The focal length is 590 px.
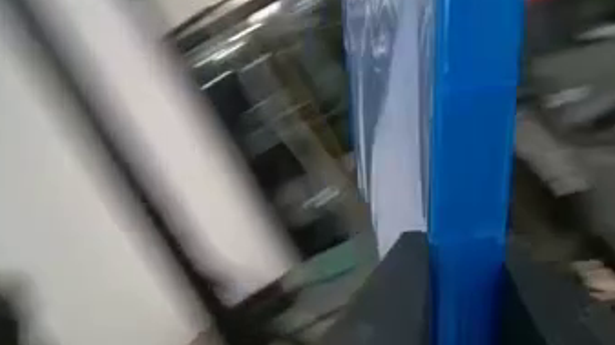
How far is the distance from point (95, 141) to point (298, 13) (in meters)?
1.394

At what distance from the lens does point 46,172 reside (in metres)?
3.013

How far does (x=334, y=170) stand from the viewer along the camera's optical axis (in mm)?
3902

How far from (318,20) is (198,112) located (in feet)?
3.092

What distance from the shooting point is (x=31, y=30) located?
3.185 metres

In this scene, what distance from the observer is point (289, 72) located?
3.788m

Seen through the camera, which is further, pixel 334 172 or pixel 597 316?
pixel 334 172

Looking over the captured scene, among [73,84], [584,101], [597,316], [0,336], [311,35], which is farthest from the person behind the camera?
[311,35]

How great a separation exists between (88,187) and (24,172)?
0.324m

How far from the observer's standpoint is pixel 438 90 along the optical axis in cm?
7.6

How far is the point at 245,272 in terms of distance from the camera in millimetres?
3907

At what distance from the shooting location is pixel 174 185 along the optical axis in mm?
3741

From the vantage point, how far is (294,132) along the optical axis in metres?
3.867

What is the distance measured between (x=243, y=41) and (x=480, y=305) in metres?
3.788

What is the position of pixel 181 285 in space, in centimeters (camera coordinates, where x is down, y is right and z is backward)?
(63.1, -68.6, -347.3)

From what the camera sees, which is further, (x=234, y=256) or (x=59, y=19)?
(x=234, y=256)

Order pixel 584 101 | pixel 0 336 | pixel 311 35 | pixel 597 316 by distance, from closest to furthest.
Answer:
1. pixel 597 316
2. pixel 0 336
3. pixel 584 101
4. pixel 311 35

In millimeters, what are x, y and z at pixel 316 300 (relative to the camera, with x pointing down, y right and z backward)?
(731, 67, -3446)

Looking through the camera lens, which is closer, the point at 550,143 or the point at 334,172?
the point at 550,143

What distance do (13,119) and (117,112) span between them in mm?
638

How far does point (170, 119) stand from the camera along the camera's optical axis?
3.751m

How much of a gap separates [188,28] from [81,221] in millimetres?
1360

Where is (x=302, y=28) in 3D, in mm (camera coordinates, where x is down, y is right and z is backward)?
(-906, -22, -3719)
